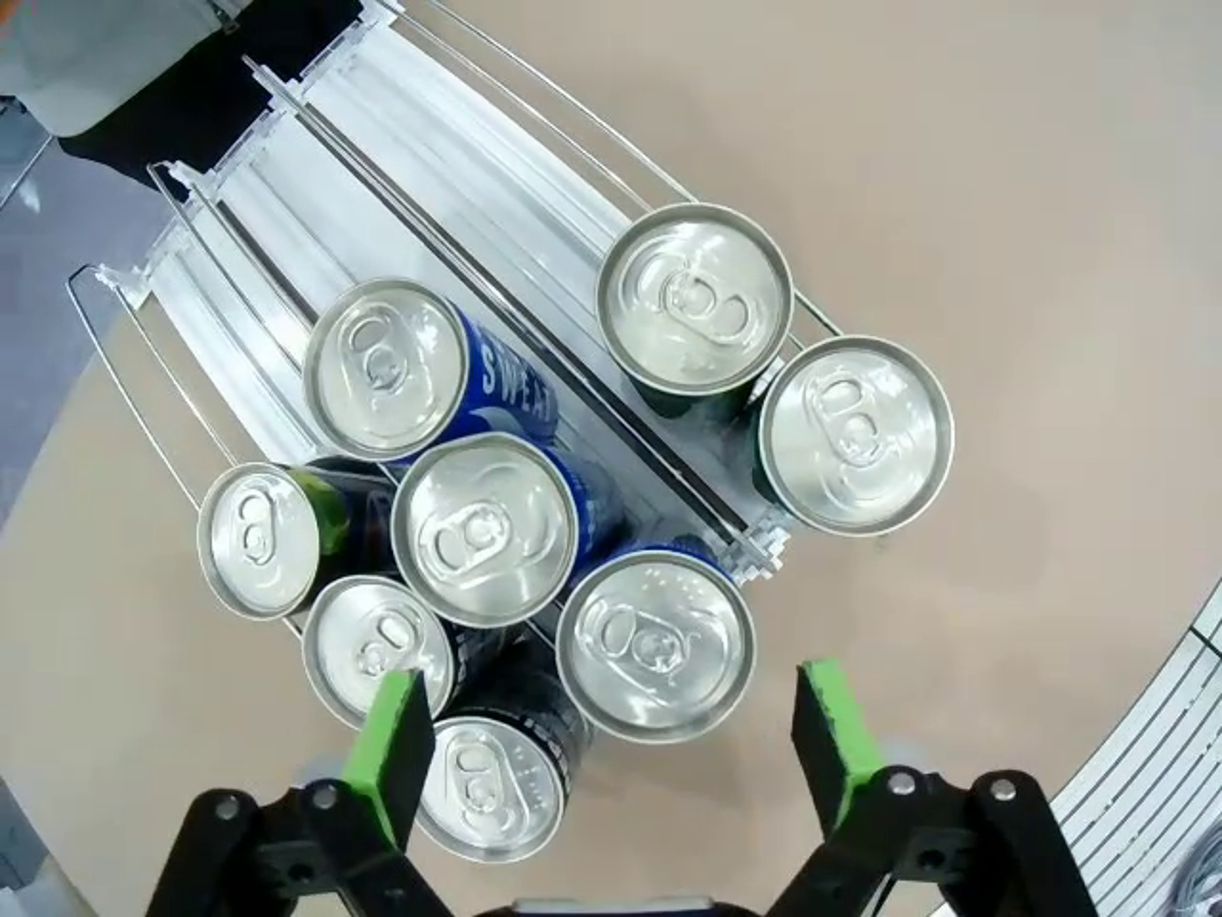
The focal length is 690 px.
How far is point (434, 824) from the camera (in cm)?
19.7
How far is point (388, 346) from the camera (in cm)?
18.3
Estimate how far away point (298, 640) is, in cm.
33.3
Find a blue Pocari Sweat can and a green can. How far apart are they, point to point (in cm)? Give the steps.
Blue Pocari Sweat can: pixel (405, 377), depth ≈ 18.3 cm
Green can: pixel (694, 295), depth ≈ 17.5 cm
Gap across the image ≈ 8.1 cm
Depth gap = 18.3 − 17.5 = 0.8 cm
Distance = √(gap across the image² + depth gap²) = √(8.1² + 0.8²) = 8.1 cm
